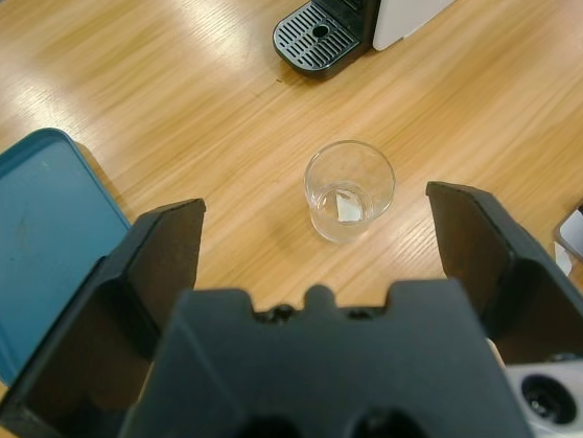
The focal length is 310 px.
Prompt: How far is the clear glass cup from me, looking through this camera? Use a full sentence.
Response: The clear glass cup appears at a camera distance of 12.8 inches.

